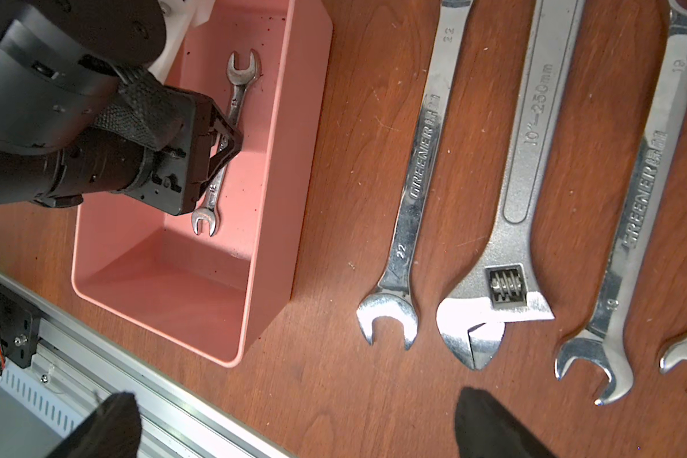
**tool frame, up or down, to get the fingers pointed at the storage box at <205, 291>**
down

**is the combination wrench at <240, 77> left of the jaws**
yep

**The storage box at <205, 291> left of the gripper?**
yep

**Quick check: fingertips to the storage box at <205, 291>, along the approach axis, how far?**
19.5 centimetres

